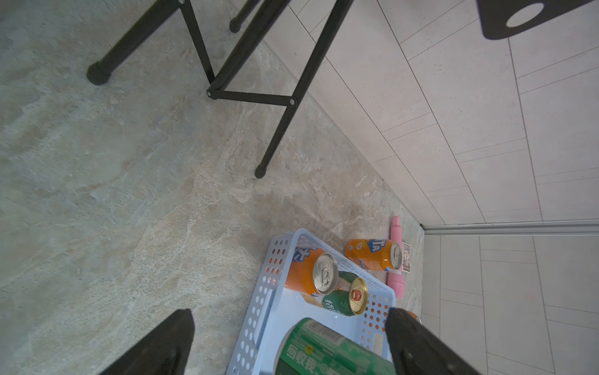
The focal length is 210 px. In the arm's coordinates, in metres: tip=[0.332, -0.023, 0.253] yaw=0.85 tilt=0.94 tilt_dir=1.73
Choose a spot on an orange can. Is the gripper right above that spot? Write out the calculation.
Orange can: at (375, 254)
Where the gripper would land: (169, 270)
Offset right in the image ≈ 0.368 m
Offset up in the image ≈ 0.009 m
Image right, in the arm's axes = (cos(yaw), sin(yaw)) = (cos(0.85), sin(0.85)) = (0.660, 0.751)
Image up, in the arm's axes = (-sin(yaw), cos(yaw)) = (-0.751, 0.660)
Move = offset right * image right + offset up * image up = 0.368 * (0.660, 0.751) + 0.009 * (-0.751, 0.660) = (0.236, 0.282) m
New position = tip + move = (0.332, -0.023) + (0.236, 0.282) = (0.568, 0.259) m
Length of the move = sqrt(0.236^2 + 0.282^2) = 0.368 m
Lined up (within 0.02 m)? 0.368 >= 0.02, so no
